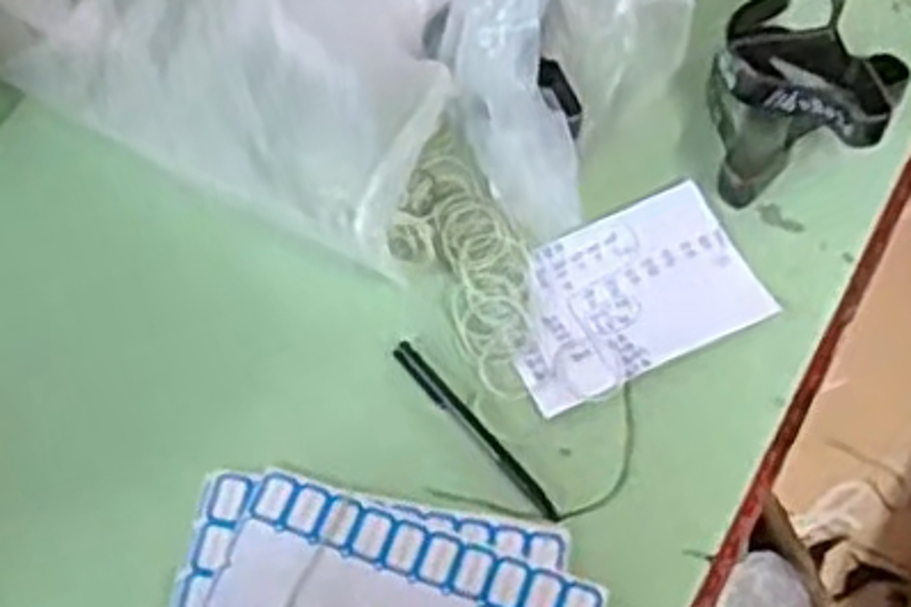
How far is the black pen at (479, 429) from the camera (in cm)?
76.0
